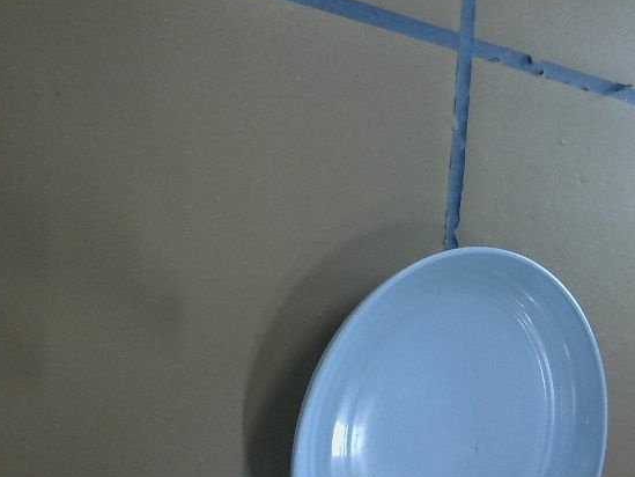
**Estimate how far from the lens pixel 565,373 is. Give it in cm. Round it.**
Approx. 32 cm.

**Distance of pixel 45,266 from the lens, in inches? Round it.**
Approx. 8 in.

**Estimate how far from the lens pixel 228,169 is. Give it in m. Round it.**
Approx. 0.24 m.

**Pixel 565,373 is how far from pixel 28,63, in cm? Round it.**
Approx. 32 cm.

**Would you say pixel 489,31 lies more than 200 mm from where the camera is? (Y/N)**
Y.

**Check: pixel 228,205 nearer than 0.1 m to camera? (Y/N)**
N.

